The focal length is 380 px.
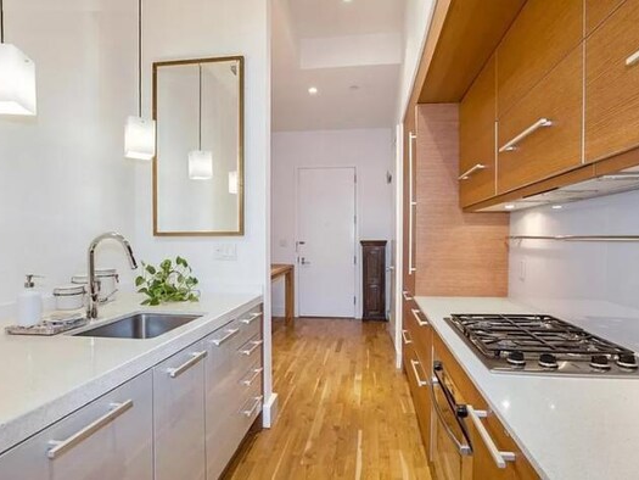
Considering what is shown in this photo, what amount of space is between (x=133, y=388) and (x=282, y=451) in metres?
1.35

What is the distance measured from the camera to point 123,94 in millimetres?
2328

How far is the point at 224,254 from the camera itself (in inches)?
93.2

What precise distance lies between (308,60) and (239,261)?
2341 millimetres

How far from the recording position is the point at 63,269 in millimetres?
1906

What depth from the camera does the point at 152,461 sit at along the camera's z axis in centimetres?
116

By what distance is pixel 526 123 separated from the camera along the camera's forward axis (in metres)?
1.31

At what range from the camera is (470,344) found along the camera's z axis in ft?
4.31

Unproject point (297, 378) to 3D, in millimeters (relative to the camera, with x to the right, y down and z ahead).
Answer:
(-187, 1177, 3255)

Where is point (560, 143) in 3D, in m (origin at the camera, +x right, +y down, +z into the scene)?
(0.67, -0.27, 1.07)

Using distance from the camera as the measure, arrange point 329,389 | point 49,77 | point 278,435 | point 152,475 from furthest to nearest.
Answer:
point 329,389 → point 278,435 → point 49,77 → point 152,475

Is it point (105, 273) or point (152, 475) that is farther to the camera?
point (105, 273)

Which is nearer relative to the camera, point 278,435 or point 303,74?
point 278,435

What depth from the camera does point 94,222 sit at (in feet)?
6.95

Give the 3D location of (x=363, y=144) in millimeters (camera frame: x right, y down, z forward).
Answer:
(639, -1395, 5579)

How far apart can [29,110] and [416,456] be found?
238cm

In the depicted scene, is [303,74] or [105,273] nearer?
[105,273]

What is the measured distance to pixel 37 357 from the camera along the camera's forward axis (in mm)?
1077

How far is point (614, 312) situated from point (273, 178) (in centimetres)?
493

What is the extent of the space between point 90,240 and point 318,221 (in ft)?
12.4

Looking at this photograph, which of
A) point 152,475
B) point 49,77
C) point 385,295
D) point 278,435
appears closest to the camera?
point 152,475

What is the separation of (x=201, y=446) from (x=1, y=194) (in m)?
1.32

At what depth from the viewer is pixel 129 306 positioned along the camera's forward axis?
6.32ft
